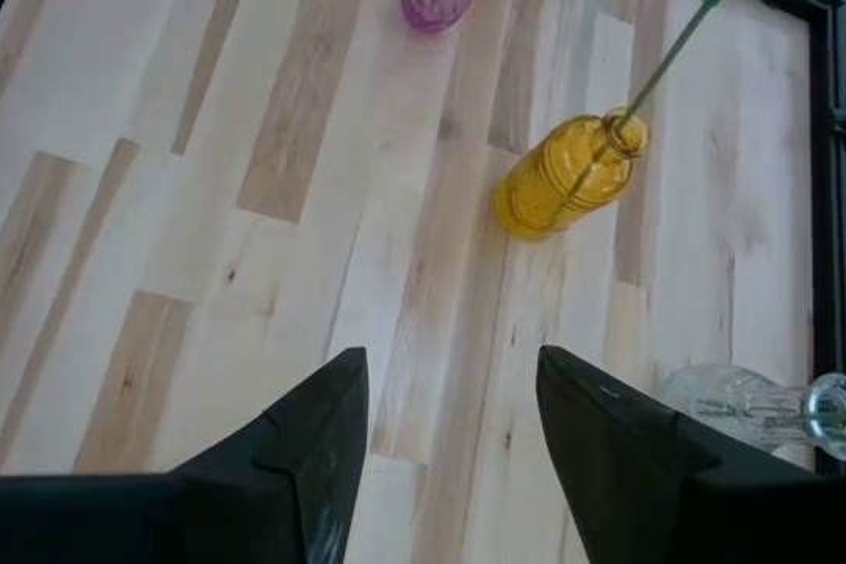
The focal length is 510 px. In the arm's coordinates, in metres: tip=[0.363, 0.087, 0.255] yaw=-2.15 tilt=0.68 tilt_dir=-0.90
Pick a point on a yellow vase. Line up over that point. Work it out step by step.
Yellow vase: pixel (569, 169)
Where the gripper would land: (327, 412)
Gap right in the picture ≈ 0.139 m
Gap up in the picture ≈ 0.152 m
Picture right, in the arm's axes = (cos(yaw), sin(yaw)) = (cos(-2.15), sin(-2.15)) = (-0.547, -0.837)
Picture up, in the arm's axes = (-sin(yaw), cos(yaw)) = (0.837, -0.547)
Move = gap right × picture right + gap up × picture up = 0.139 × (-0.547, -0.837) + 0.152 × (0.837, -0.547) = (0.051, -0.199) m
Goal = tip + move = (0.363, 0.087) + (0.051, -0.199) = (0.414, -0.112) m
Length of the move = √(0.051² + (-0.199)²) = 0.205 m
Lined up before moving (within 0.02 m)? 0.205 ≥ 0.02, so no
